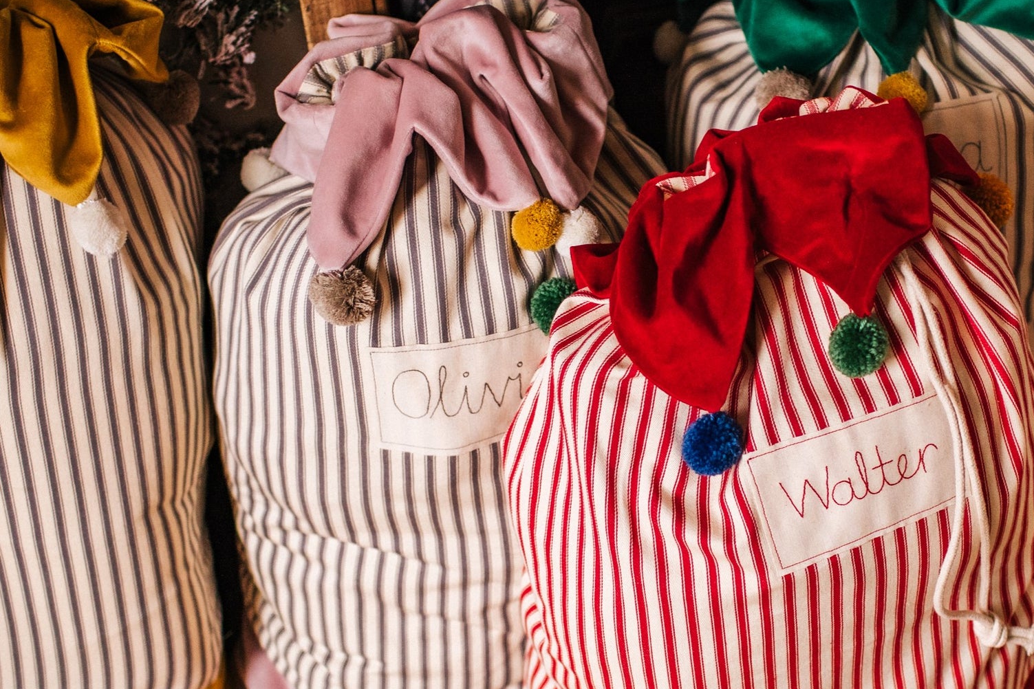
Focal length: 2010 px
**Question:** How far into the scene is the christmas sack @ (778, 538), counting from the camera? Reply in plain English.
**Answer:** The distance from the camera to the christmas sack @ (778, 538) is 141.1 cm.

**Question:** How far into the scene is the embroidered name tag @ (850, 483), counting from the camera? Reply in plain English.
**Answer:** The distance from the camera to the embroidered name tag @ (850, 483) is 141.2 cm.

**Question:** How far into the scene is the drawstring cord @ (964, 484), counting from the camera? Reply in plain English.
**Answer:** The distance from the camera to the drawstring cord @ (964, 484) is 142.9 cm.

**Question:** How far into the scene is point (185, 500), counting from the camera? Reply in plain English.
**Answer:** The distance from the camera to point (185, 500) is 163.3 cm.

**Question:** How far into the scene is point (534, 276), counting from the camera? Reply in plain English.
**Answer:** The distance from the camera to point (534, 276) is 152.7 cm.

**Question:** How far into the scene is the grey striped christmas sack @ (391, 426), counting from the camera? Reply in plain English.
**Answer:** The distance from the camera to the grey striped christmas sack @ (391, 426) is 152.6 cm.

